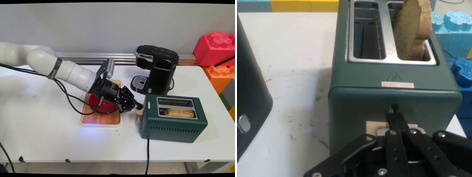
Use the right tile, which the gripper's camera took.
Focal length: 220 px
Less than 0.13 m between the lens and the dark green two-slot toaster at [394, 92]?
No.
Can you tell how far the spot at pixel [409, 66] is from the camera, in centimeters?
About 22.2 cm.
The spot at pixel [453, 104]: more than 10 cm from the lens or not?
Yes.
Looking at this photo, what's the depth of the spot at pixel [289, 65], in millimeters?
About 453 mm.
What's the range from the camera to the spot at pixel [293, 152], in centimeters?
About 32.2 cm.
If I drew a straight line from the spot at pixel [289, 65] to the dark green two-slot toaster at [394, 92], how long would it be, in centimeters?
About 30.9 cm.
